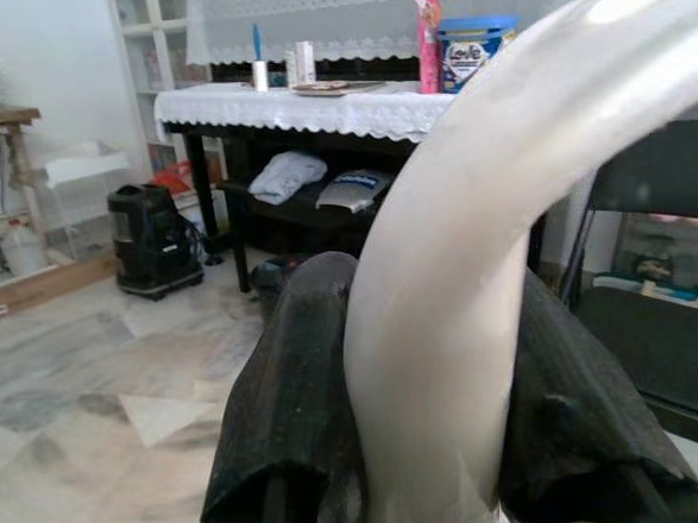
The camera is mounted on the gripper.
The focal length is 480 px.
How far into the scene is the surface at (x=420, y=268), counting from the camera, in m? Maybe 0.076 m.
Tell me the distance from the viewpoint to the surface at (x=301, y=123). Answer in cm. Its depth is about 131.6 cm.
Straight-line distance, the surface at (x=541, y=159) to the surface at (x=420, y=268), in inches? I get 1.0 in.
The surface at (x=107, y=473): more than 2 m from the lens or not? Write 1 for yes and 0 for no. 0
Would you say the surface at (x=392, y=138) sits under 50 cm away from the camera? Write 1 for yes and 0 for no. 0
